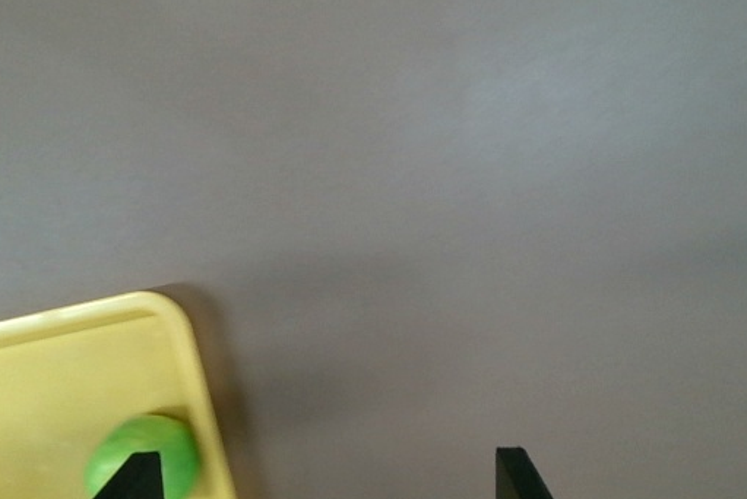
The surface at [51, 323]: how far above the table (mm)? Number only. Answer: 29
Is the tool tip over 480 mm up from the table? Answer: Nope.
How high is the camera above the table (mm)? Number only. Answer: 431
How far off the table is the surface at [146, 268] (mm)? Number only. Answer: 0
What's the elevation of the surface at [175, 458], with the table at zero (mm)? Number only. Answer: 48
